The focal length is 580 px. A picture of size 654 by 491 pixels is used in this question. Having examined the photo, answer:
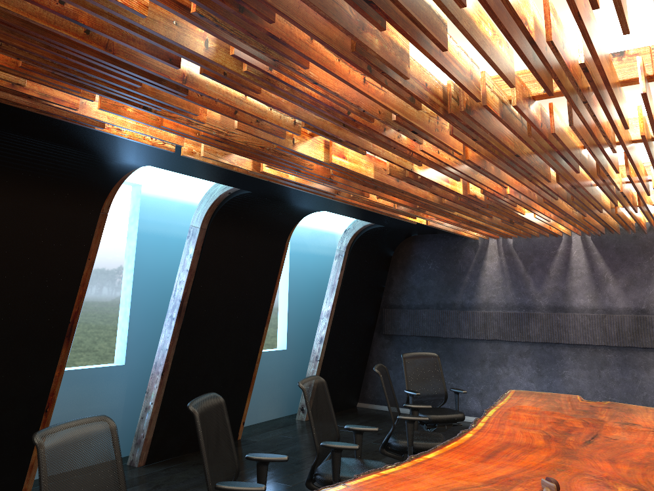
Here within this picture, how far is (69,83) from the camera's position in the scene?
9.40ft

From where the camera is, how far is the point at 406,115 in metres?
3.35

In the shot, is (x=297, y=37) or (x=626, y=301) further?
(x=626, y=301)

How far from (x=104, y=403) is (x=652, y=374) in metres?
7.35

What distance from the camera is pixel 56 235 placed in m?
5.27

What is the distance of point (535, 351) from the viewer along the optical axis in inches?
370

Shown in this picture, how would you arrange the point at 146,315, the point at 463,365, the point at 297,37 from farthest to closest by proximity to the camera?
the point at 463,365, the point at 146,315, the point at 297,37

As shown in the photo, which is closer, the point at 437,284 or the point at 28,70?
the point at 28,70

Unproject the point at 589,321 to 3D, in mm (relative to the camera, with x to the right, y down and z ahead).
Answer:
(3966, 1130, 8991)

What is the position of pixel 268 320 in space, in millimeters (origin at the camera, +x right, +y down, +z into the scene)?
(-808, 1023, 8242)

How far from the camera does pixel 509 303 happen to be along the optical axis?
966 cm

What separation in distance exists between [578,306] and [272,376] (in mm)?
4925

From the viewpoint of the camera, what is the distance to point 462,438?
484cm

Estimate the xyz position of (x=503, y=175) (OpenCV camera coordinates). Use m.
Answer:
(1.57, -0.62, 5.09)

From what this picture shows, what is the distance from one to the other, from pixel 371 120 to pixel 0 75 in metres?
2.03

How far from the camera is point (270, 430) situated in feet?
29.3

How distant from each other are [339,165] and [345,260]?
5.06 metres

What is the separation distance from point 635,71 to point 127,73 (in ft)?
9.01

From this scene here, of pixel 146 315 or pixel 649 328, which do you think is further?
pixel 649 328

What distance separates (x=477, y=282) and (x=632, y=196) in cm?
398

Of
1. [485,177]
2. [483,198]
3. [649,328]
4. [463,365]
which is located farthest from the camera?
[463,365]

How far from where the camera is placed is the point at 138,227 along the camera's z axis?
24.5 feet

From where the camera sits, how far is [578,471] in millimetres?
3954
